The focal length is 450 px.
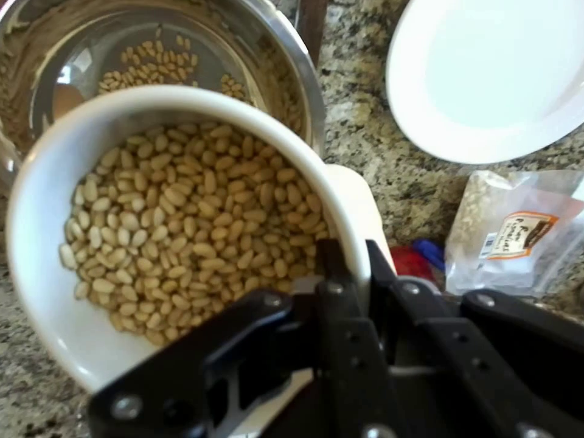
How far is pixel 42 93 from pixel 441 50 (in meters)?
0.308

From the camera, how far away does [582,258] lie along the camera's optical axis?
0.527m

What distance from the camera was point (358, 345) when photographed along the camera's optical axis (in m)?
0.096

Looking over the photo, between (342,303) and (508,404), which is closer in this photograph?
(508,404)

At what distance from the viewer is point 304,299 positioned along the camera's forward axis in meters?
0.131

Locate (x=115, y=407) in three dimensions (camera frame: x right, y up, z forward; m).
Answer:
(-0.033, -0.035, 0.081)

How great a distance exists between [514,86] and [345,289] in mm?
333

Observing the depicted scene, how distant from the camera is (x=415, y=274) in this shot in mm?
486

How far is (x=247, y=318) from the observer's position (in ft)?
0.365

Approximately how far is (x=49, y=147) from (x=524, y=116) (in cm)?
39.0

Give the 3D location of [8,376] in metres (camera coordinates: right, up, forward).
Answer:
(-0.349, -0.194, 0.530)

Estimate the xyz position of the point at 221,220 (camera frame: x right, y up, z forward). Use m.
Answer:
(-0.029, -0.001, 0.183)

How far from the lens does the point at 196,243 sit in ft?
0.610

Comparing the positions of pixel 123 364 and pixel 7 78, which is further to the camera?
pixel 7 78

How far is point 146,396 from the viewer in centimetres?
8.4

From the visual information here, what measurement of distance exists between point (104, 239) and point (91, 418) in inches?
4.62

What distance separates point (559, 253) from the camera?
51.5cm

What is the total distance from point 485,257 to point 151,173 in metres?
0.400

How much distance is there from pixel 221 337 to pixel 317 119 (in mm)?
232

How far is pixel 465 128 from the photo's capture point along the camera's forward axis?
409 millimetres

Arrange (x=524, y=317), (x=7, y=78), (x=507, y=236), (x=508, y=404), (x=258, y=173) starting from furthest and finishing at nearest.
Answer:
(x=507, y=236) > (x=7, y=78) > (x=258, y=173) > (x=524, y=317) > (x=508, y=404)

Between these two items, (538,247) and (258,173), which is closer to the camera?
(258,173)

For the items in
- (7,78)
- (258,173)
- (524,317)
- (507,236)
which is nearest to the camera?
(524,317)
